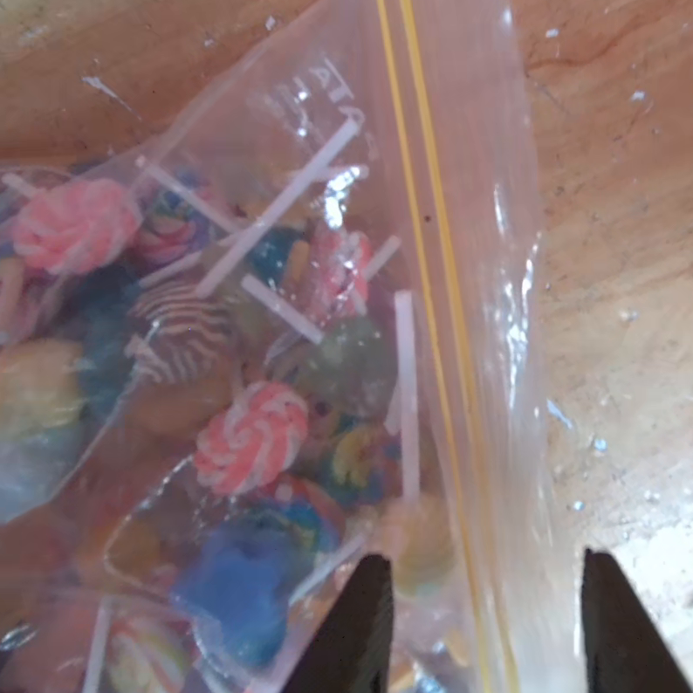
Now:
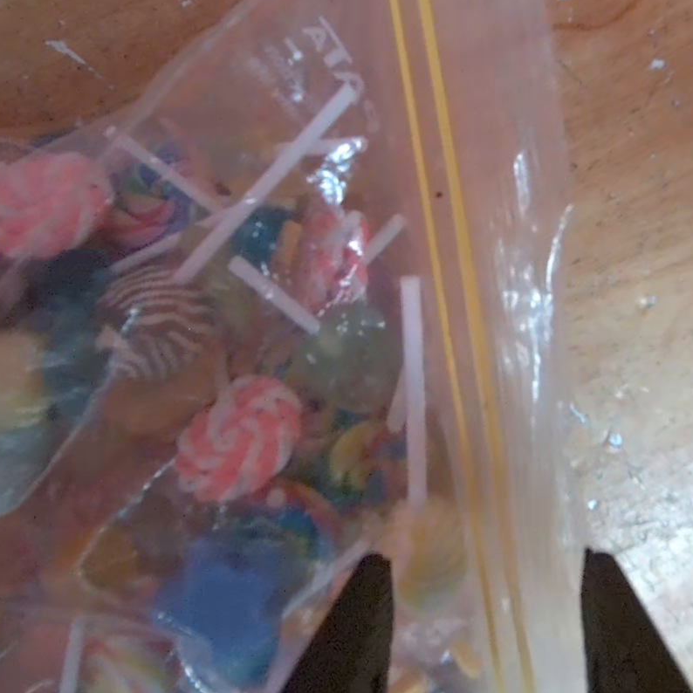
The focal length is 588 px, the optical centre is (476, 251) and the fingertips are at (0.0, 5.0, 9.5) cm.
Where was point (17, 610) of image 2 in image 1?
[49, 592]
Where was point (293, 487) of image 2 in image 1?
[300, 483]
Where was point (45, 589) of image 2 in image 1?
[75, 573]
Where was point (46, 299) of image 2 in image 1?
[81, 311]
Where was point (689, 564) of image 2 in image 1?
[669, 562]
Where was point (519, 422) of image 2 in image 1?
[499, 425]
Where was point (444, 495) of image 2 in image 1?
[435, 493]
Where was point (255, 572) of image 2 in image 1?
[264, 560]
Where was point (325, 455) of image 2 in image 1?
[329, 454]
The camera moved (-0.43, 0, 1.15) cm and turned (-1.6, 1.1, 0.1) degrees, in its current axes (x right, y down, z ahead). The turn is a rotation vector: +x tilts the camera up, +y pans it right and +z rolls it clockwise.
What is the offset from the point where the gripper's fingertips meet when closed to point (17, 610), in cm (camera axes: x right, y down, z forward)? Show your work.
Same point in image 1: (49, 592)
Lens distortion: small
Corrected for the turn = (49, 592) rotated by (1.6, -1.1, -0.1) degrees = (39, 576)
Shift in y = 576 - 610 = -34 px
Pixels from centre = 576 - 251 = 325 px
Depth = (focal length * move down - pixels from centre * move ahead) / shift = (588 * 0 - 325 * 1.15) / (-34) = (0 - 373.75) / (-34) = -373.75 / (-34) = 11.0 cm
Right of the camera ~ -8.6 cm
Down from the camera ~ 6.3 cm
From the fingertips = (right, down, depth) - fingertips = (-8.6, 6.3, 11.0) - (0.0, 5.0, 9.5) = (-8.6, 1.3, 1.5) cm
Would closing now pinch that exact spot? no
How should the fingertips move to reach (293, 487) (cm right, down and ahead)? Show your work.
Same point in image 1: (300, 483)
Lens distortion: small
Corrected for the turn = (300, 483) rotated by (1.6, -1.1, -0.1) degrees = (290, 466)
Shift in y = 466 - 487 = -21 px
Pixels from centre = 466 - 251 = 215 px
Depth = (focal length * move down - pixels from centre * move ahead) / shift = (588 * 0 - 215 * 1.15) / (-21) = (0 - 247.25) / (-21) = -247.25 / (-21) = 11.8 cm
Right of the camera ~ -3.7 cm
Down from the camera ~ 4.5 cm
From the fingertips = (right, down, depth) - fingertips = (-3.7, 4.5, 11.8) - (0.0, 5.0, 9.5) = (-3.7, -0.5, 2.3) cm
Would closing now pinch that exact spot? no
